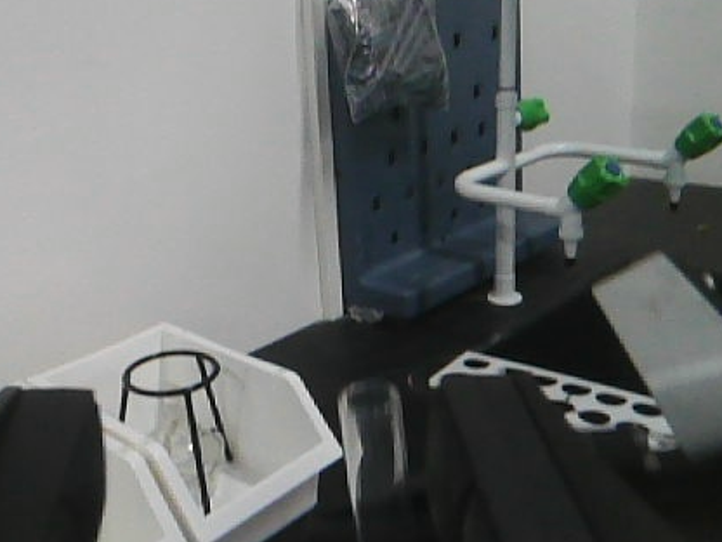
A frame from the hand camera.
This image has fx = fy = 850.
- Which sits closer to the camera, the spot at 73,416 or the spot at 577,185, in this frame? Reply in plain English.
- In the depth comparison of the spot at 73,416 and the spot at 577,185, the closer one is the spot at 73,416.
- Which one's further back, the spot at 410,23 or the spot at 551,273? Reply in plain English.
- In this photo, of the spot at 410,23 and the spot at 551,273, the more distant one is the spot at 551,273.
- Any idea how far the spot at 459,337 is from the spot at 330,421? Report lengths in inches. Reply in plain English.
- Between the spot at 459,337 and the spot at 330,421, the distance is 9.7 inches.
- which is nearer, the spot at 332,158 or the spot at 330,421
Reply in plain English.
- Of the spot at 332,158 and the spot at 330,421, the lower depth value goes to the spot at 330,421.
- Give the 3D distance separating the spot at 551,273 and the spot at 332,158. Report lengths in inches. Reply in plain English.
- Measured point to point, the spot at 551,273 and the spot at 332,158 are 15.1 inches apart.
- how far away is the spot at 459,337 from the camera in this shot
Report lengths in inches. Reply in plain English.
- By my estimate, the spot at 459,337 is 42.1 inches from the camera.
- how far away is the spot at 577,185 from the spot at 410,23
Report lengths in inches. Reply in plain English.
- Straight-line distance, the spot at 410,23 to the spot at 577,185: 11.5 inches.
